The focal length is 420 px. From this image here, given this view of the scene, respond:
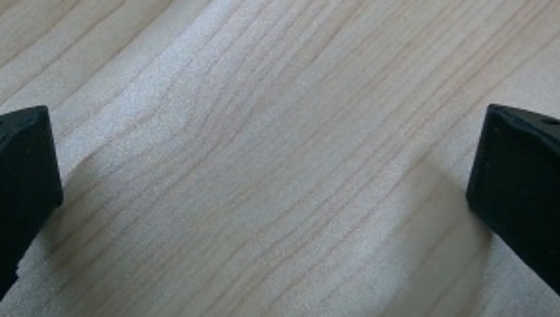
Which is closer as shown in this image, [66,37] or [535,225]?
[535,225]

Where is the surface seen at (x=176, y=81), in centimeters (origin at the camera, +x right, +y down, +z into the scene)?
(-2.7, -2.0, 10.3)

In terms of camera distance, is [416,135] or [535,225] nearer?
[535,225]

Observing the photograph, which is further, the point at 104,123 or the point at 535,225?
the point at 104,123

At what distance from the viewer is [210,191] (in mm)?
96

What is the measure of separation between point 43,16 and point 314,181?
0.279ft

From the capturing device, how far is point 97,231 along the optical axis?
0.090m

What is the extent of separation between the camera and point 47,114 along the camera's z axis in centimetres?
7.7

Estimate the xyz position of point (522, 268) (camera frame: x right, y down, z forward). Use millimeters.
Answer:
(53, 24, 100)

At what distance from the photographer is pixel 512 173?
0.080 metres

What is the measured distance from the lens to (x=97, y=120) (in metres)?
0.098

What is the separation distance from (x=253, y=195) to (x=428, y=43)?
64 mm

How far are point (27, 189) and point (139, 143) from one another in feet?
0.100

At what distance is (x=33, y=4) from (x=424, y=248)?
0.118 m

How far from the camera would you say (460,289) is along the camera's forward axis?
97 mm

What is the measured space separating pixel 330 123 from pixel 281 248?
3.3 cm

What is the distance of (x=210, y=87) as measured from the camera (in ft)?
0.342

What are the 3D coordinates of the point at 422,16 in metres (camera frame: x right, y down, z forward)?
(0.039, -0.040, 0.118)

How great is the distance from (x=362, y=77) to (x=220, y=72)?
0.121 ft

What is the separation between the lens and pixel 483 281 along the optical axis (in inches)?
3.85

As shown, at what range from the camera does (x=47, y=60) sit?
101 millimetres
